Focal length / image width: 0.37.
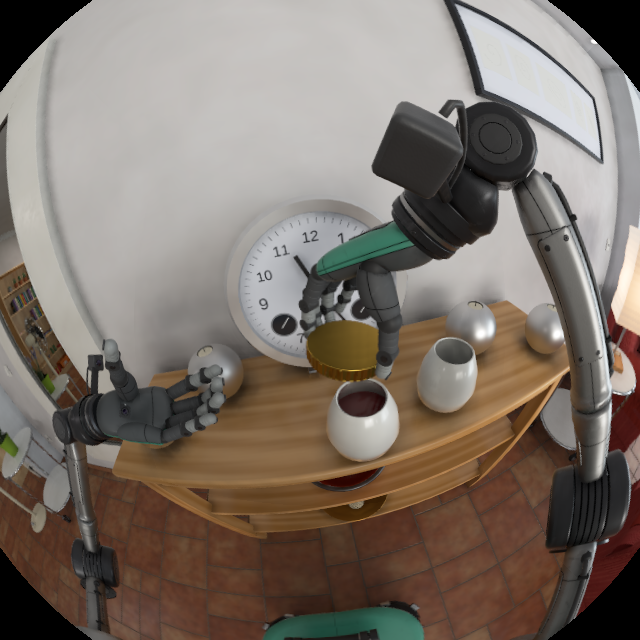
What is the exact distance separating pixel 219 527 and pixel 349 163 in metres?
1.568

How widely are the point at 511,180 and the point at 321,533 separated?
1284 mm

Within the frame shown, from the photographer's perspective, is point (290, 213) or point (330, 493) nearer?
point (290, 213)

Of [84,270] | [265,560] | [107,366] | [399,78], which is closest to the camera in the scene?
[107,366]

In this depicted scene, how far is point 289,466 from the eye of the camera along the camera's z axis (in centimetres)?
33.1

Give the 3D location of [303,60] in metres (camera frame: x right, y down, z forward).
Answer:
(-0.034, -0.542, 0.277)

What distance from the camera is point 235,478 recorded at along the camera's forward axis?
31.5 centimetres

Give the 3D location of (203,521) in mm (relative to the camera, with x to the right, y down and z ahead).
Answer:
(-625, 1081, 831)

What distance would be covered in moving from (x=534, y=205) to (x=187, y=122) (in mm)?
575

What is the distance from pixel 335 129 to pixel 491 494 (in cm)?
155.6

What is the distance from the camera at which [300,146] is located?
0.388 m

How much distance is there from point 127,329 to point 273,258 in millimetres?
511

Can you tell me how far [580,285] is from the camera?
7.9 cm

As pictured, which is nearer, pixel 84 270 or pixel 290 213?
pixel 290 213

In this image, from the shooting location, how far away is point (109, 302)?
1.557ft

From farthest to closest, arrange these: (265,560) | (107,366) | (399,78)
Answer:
(265,560), (399,78), (107,366)

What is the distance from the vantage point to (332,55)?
27.4 cm

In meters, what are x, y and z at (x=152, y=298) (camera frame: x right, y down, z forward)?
(-0.427, -0.055, 0.497)

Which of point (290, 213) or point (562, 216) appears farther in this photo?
point (290, 213)

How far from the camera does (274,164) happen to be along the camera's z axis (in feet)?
1.313

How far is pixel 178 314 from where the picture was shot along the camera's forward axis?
0.531m

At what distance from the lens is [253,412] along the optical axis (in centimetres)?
44.0

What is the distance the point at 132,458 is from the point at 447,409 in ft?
2.086
